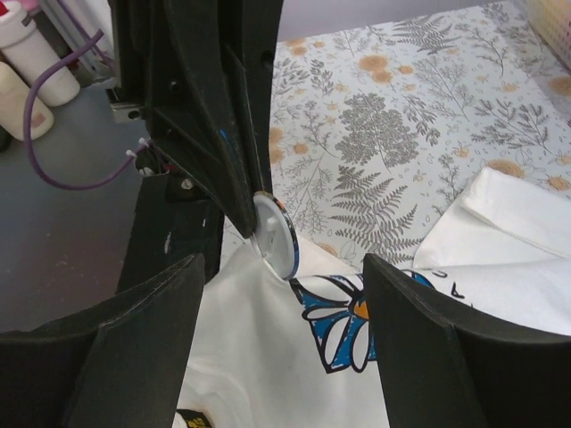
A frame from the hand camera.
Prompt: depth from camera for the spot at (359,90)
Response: About 53.3 centimetres.

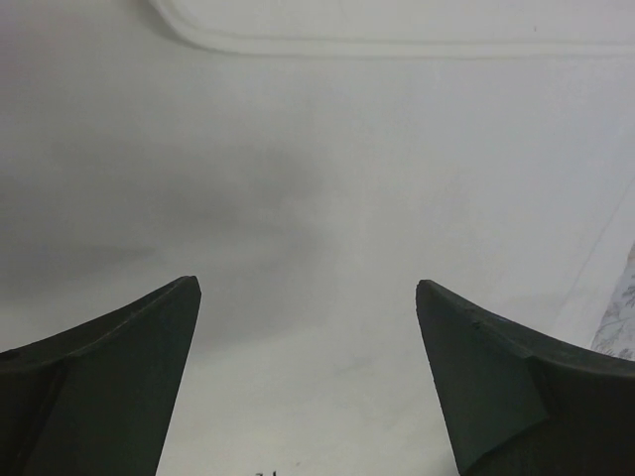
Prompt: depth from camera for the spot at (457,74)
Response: About 20.6 centimetres.

